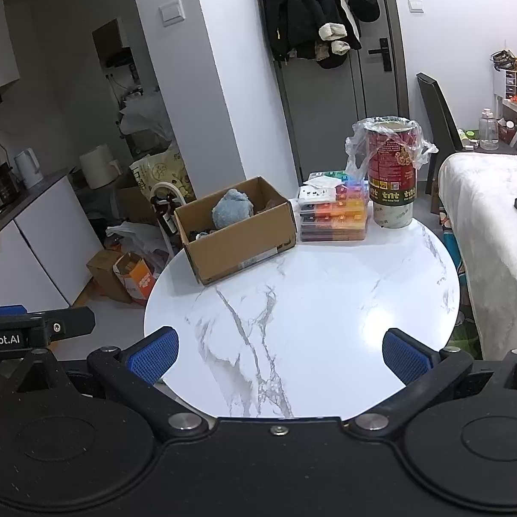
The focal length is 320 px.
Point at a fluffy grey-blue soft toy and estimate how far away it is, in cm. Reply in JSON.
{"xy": [235, 206], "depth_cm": 62.8}
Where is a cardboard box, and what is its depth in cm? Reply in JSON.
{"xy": [133, 272], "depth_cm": 148.0}
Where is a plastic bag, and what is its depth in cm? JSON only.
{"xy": [404, 131], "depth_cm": 49.8}
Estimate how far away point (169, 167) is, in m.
1.29
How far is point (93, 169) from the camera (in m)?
1.78
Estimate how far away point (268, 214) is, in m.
0.56
